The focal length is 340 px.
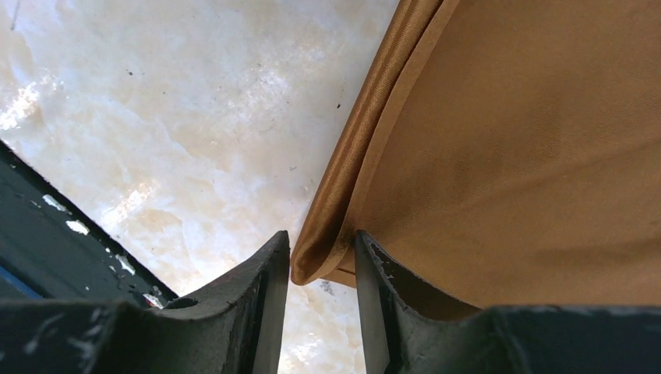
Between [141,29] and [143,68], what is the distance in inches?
0.62

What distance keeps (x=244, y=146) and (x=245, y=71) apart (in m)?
0.034

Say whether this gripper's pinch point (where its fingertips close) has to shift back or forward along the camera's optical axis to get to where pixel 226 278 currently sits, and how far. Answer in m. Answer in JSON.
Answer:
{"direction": "back", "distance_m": 0.058}

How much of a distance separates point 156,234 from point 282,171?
81mm

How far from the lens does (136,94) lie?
0.152 metres

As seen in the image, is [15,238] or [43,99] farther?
[15,238]

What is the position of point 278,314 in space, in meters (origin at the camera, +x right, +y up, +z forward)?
(-0.017, -0.041, 0.110)

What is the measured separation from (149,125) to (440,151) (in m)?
0.136

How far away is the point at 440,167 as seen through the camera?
155mm

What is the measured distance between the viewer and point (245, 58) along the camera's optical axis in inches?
5.65

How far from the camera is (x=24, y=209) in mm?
178

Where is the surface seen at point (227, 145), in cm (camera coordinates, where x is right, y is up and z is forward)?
(-4.9, 2.1, 16.0)

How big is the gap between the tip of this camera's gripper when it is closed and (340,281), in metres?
0.047

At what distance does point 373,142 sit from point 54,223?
0.177 metres

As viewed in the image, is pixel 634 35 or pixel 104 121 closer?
pixel 634 35

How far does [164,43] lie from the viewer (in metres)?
0.142

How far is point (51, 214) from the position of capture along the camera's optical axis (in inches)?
7.04

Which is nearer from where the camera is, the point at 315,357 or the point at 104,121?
the point at 104,121

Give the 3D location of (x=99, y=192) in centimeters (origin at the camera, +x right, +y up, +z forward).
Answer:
(-12.1, -0.2, 17.4)

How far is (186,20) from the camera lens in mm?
138

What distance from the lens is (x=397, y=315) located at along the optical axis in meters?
0.062

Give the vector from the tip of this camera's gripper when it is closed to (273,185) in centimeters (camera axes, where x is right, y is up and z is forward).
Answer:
(-2.4, 2.3, 1.9)

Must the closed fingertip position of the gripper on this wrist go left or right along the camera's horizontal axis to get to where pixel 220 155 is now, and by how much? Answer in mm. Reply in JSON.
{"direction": "left", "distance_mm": 49}

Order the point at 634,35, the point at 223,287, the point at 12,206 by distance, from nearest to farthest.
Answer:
the point at 223,287 → the point at 634,35 → the point at 12,206

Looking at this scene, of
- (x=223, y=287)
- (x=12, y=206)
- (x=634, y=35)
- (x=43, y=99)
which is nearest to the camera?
(x=223, y=287)

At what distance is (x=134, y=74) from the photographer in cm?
14.8
